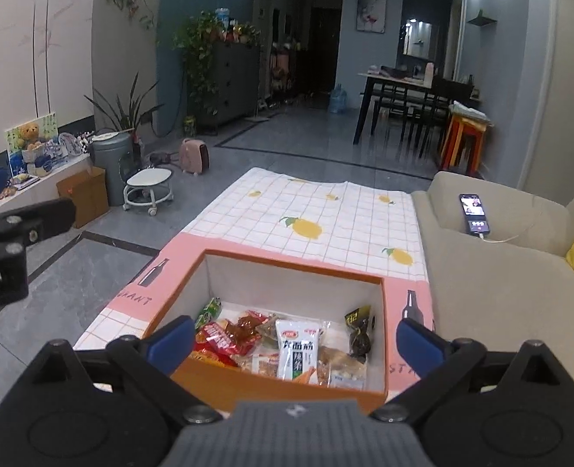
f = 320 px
<question>For this image, determine the depth of the box at x=298, y=271. (Unit: feet)</question>
<answer>It's 1.7 ft away.</answer>
<question>How far is the tablecloth at x=323, y=215 from me, looking through this camera, in feet?</question>
<answer>Somewhere near 2.9 ft.</answer>
<question>Estimate the real-world distance between the box at x=298, y=271 and pixel x=200, y=438. (Unit: feet)</question>
<answer>I'd say 1.5 ft.</answer>
<question>Which is the far one, pixel x=457, y=91 or pixel x=26, y=152?</question>
<answer>Pixel x=457, y=91, by depth.</answer>
<question>From where this photo was taken, how far away is pixel x=21, y=225, in feet?</question>
<answer>Estimated at 0.4 ft.</answer>
<question>How far from the camera would you say pixel x=521, y=24 is, in feet?</question>
<answer>Maybe 5.3 ft.</answer>
<question>Given pixel x=200, y=438 and pixel x=316, y=111, return the one farther from the camera.</question>
<answer>pixel x=316, y=111</answer>
<question>please estimate depth for pixel x=316, y=137
(Unit: feet)</question>
<answer>About 10.9 ft.</answer>
